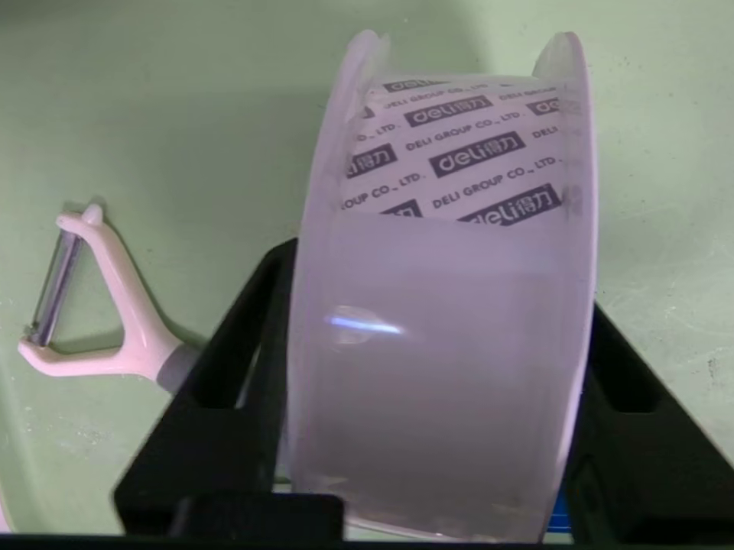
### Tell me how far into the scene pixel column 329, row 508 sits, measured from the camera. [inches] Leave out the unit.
2.6

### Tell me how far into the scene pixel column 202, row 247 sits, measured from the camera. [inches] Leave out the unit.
6.8

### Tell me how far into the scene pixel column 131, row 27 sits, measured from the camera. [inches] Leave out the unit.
6.1

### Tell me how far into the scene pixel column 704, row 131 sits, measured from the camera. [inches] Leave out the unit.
5.4

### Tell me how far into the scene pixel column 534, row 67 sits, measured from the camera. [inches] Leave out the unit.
5.4

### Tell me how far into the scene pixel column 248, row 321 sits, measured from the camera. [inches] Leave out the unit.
3.9

